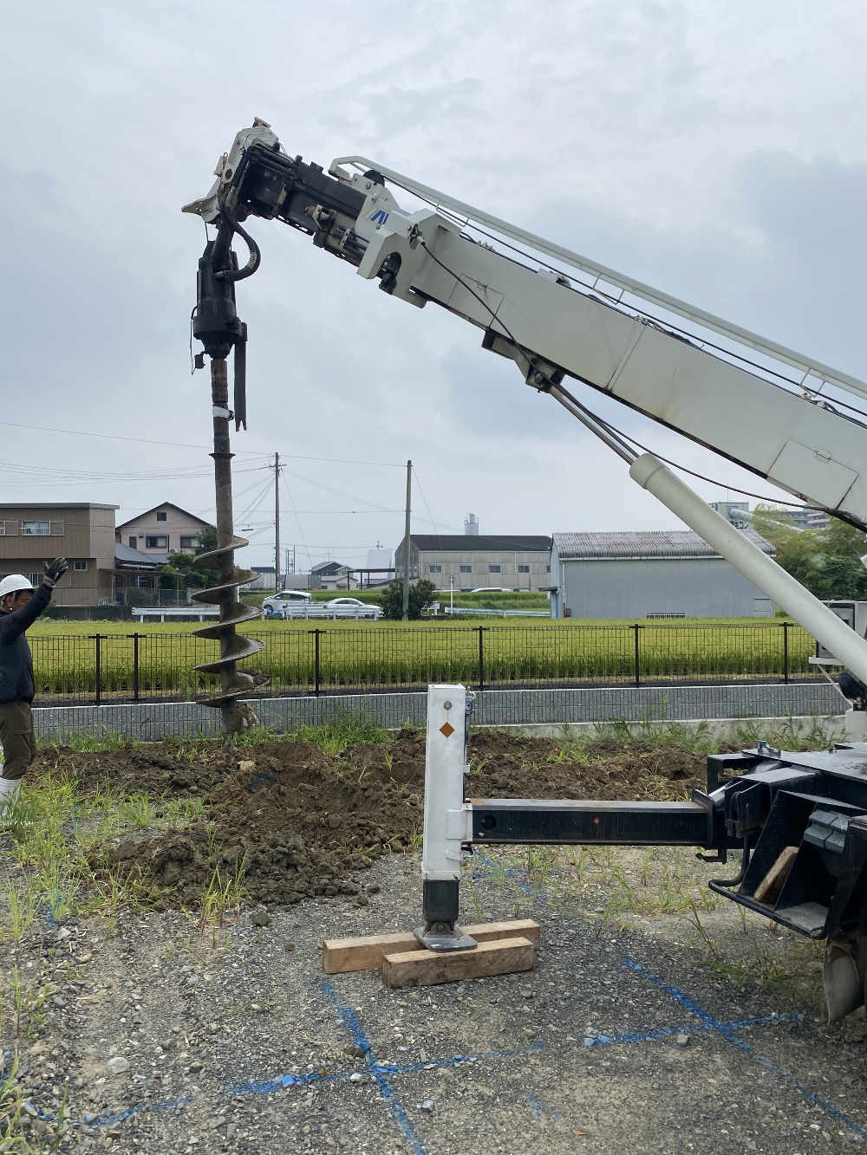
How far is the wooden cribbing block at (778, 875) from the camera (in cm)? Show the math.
Edges: (790, 845), (762, 903)
True size ≈ 30.8 cm
Size in pixels = √((790 - 762)² + (903 - 845)²) = 64 px
Focal length ≈ 940 px
Depth = focal length × true size / size in pixels = 940 × 30.8 / 64 = 452.4 cm
